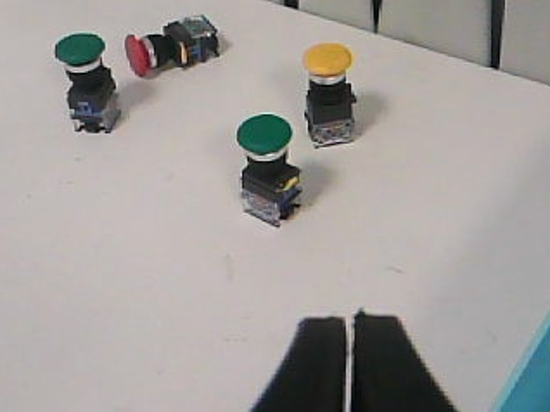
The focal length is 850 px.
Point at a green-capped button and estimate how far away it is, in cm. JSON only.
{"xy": [76, 49], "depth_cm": 67.1}
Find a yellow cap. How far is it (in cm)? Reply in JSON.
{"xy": [329, 57], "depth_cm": 65.7}
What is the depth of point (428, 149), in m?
0.691
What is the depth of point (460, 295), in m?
0.581
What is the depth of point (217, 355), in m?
0.548
